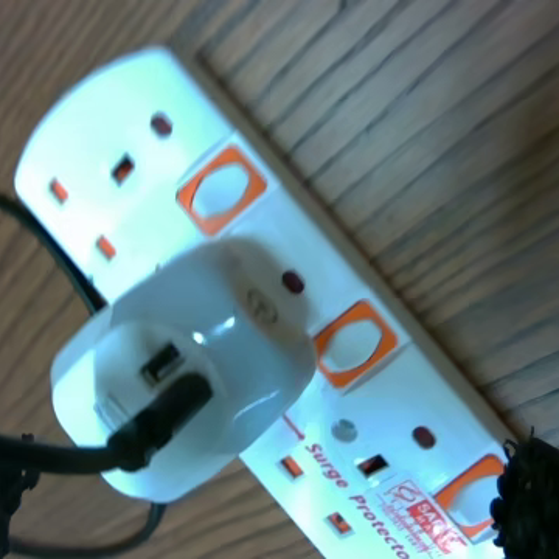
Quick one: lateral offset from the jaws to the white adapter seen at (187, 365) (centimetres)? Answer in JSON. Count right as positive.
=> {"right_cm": -1.7}
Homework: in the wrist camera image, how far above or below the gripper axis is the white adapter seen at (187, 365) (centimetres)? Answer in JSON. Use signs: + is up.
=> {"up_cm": 0.7}
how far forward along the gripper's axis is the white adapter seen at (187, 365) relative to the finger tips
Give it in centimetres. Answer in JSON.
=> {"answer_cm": 2.1}
